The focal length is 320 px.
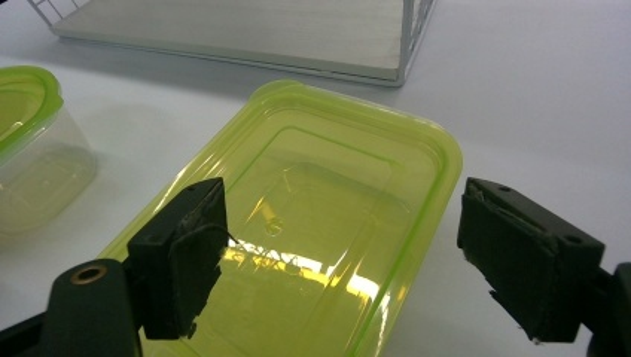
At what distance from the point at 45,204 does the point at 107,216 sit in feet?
0.175

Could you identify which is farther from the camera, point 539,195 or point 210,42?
point 210,42

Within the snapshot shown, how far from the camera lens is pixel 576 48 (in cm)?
23.7

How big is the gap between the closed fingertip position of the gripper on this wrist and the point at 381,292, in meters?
0.070

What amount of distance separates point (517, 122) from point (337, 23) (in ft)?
0.541

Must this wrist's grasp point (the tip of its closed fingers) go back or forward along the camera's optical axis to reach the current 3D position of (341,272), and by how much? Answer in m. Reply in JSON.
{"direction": "forward", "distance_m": 0.054}

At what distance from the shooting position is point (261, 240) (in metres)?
0.184

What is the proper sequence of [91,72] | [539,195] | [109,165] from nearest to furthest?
1. [539,195]
2. [109,165]
3. [91,72]

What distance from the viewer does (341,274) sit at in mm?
166

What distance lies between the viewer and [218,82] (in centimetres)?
27.6

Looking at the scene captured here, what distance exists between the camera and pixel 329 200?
0.193 m

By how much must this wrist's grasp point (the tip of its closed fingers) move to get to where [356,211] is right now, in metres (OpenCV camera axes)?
(0.015, 0.013, 0.074)

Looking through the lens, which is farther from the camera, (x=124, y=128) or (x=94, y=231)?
(x=124, y=128)

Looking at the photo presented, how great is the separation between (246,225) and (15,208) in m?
0.169

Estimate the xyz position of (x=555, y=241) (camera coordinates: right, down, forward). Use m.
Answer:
(0.048, 0.013, 0.064)

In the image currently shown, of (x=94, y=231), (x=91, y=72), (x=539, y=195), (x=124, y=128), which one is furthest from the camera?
(x=91, y=72)

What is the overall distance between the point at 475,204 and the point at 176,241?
0.247ft

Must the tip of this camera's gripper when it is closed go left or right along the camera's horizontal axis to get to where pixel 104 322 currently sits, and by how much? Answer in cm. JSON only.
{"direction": "left", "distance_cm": 4.3}

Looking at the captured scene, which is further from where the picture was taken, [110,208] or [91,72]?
[91,72]

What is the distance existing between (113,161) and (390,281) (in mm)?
211

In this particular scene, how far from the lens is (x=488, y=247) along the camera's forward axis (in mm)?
82

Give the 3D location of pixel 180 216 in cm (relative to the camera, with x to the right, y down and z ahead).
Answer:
(-3.1, 0.9, 7.5)

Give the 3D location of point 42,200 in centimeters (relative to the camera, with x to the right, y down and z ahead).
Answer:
(-19.0, 1.5, 22.3)

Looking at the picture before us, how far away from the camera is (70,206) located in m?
0.218

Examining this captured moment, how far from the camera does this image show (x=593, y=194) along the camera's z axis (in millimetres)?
170

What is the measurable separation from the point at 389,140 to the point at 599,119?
0.127 meters

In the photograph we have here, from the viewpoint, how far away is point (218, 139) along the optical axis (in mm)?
235
